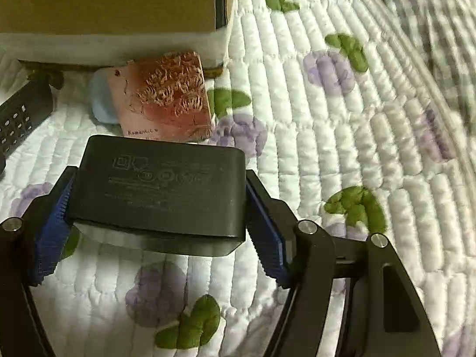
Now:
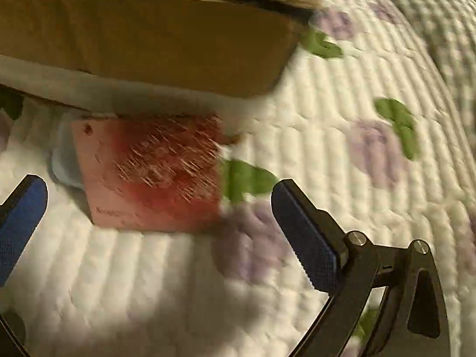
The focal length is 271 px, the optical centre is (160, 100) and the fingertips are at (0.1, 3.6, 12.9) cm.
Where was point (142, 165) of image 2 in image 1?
[154, 91]
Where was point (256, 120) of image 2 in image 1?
[230, 58]
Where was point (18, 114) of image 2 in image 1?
[61, 85]
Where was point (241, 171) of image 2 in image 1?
[222, 94]
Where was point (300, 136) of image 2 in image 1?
[266, 67]
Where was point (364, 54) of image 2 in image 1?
[318, 4]
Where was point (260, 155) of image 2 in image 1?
[235, 82]
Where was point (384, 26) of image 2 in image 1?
out of view
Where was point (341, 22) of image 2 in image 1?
out of view
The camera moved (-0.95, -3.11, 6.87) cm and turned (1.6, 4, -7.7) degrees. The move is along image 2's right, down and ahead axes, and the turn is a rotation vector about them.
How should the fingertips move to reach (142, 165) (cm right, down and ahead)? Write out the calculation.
Match in image 1: (154, 91)
Lens distortion: small
Corrected for the turn = (154, 91) rotated by (-1.6, -4, 7.7) degrees = (136, 97)
Parallax in y = 97 - 165 = -68 px
Pixels from centre = 97 - 100 = -3 px
Depth = (focal length * move down - pixels from centre * move ahead) / parallax = (271 * (-3.11) - (-3) * 6.87) / (-68) = (-842.81 - (-20.61)) / (-68) = -822.2 / (-68) = 12.1 cm
Right of the camera = (x - centre x) * depth / focal length = (142 - 160) * 12.1 / 271 = -0.8 cm
Down from the camera = (y - centre y) * depth / focal length = (165 - 100) * 12.1 / 271 = 2.9 cm
From the fingertips = (right, down, depth) - fingertips = (-0.8, 2.9, 12.1) - (0.1, 3.6, 12.9) = (-0.9, -0.7, -0.8) cm
Would closing now pinch that exact spot? yes
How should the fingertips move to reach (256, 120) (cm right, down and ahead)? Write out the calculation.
Match in image 1: (230, 58)
Lens distortion: small
Corrected for the turn = (230, 58) rotated by (-1.6, -4, 7.7) degrees = (214, 75)
Parallax in y = 75 - 120 = -45 px
Pixels from centre = 75 - 100 = -25 px
Depth = (focal length * move down - pixels from centre * move ahead) / parallax = (271 * (-3.11) - (-25) * 6.87) / (-45) = (-842.81 - (-171.75)) / (-45) = -671.06 / (-45) = 14.9 cm
Right of the camera ≈ 5.6 cm
Down from the camera ≈ 1.2 cm
From the fingertips = (right, down, depth) - fingertips = (5.6, 1.2, 14.9) - (0.1, 3.6, 12.9) = (5.5, -2.4, 2.0) cm
Would closing now pinch that exact spot? no
